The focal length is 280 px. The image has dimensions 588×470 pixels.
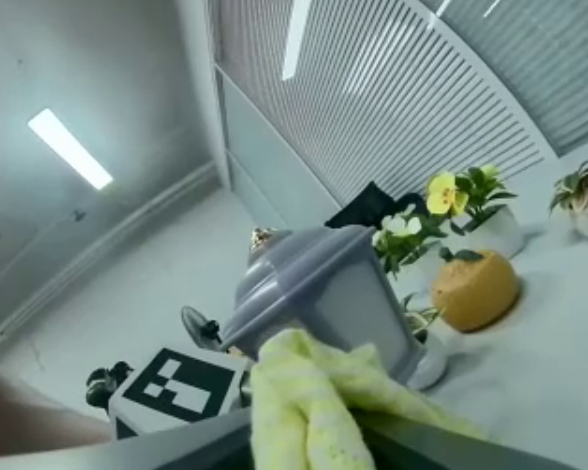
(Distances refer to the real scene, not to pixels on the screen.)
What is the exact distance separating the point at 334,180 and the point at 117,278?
10.920 ft

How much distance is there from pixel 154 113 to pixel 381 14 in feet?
8.66

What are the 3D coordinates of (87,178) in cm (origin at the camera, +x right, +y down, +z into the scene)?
(-198.9, -57.6, 239.6)

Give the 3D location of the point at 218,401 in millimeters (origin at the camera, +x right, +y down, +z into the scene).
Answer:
(-45, 96, 144)

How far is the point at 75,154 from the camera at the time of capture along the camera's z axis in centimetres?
210.7

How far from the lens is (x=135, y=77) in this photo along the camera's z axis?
2.21 m

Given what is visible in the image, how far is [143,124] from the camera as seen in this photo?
2.69m

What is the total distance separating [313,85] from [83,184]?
2.81 meters

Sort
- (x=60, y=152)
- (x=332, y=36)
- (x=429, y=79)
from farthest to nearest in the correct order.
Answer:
(x=60, y=152) → (x=332, y=36) → (x=429, y=79)

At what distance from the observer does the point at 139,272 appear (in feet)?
11.52

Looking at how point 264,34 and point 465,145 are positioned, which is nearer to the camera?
point 465,145

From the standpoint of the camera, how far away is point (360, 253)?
10.0 cm

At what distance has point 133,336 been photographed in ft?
10.71

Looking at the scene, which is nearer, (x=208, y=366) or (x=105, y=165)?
(x=208, y=366)

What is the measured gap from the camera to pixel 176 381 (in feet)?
0.49

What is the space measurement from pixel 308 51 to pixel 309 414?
1.29 metres

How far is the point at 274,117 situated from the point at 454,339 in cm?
165.9

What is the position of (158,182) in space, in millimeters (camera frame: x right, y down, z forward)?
(-1774, -708, 3522)

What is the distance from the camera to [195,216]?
384.7 cm

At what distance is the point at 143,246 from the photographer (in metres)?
3.62

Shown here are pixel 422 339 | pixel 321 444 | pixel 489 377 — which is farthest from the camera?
pixel 422 339

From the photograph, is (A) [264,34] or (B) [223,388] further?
(A) [264,34]

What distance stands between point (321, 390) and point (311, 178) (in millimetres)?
1741
